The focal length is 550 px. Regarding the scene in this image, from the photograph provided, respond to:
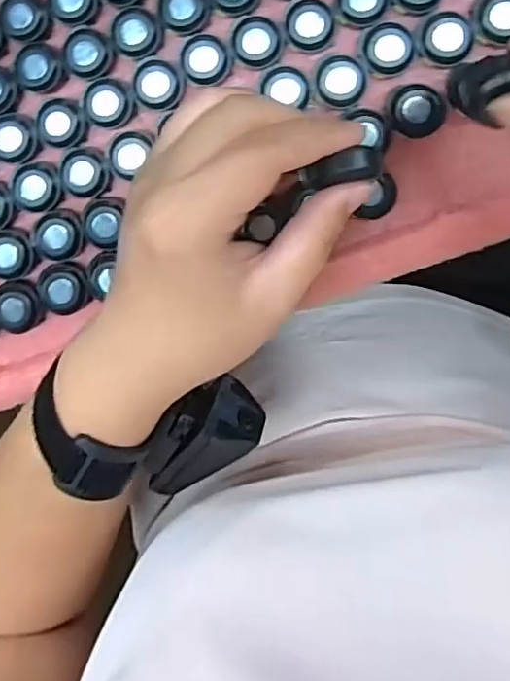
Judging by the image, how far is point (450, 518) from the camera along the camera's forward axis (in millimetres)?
253

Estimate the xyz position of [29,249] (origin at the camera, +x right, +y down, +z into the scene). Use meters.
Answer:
(-0.131, -0.057, 0.318)

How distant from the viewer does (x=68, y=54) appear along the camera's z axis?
0.275 meters

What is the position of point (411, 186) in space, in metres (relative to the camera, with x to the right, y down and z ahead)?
(0.087, -0.088, 0.296)

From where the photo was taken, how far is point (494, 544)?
9.52 inches

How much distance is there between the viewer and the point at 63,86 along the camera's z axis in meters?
0.290

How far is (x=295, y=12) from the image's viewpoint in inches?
10.05

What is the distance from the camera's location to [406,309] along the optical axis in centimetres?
35.5

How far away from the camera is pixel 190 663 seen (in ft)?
0.802

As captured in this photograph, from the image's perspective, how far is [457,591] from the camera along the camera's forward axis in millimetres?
236

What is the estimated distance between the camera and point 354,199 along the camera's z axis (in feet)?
0.643

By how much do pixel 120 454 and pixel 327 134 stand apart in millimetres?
158

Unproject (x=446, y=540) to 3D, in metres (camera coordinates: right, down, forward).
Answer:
(0.071, 0.064, 0.248)
